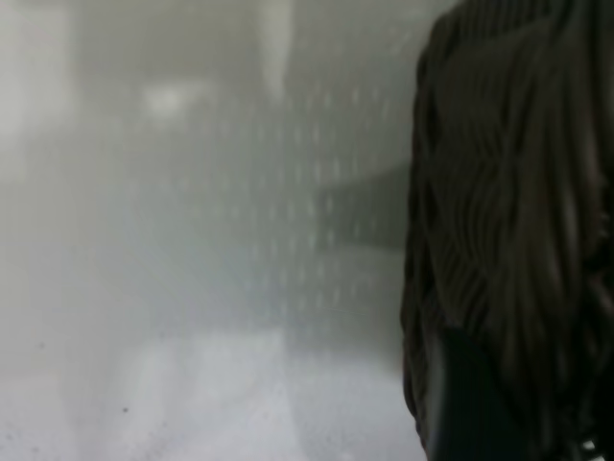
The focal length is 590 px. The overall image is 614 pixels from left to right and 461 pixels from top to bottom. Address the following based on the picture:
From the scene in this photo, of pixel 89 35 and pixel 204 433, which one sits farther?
pixel 204 433

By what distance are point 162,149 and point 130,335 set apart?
0.059 metres

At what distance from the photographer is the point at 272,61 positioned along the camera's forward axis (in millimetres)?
171

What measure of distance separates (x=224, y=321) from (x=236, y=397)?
0.029m

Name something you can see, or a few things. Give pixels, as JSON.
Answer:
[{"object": "wicker wall", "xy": [508, 192]}]

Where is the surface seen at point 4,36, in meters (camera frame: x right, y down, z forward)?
(-0.077, -0.050, 0.147)

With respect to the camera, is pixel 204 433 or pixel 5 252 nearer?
pixel 5 252

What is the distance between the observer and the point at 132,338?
0.183 metres

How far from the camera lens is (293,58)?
0.172m

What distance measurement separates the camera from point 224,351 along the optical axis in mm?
195

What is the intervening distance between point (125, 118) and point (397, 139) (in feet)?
0.276

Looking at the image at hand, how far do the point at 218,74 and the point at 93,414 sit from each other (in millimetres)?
112

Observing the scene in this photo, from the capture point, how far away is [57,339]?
0.575ft

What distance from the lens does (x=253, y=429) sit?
20.8 cm

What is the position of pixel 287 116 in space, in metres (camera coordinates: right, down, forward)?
(-0.008, -0.036, 0.177)

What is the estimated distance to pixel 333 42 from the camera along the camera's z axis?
0.174m

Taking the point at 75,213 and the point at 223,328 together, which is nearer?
the point at 75,213

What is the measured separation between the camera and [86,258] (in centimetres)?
17.1
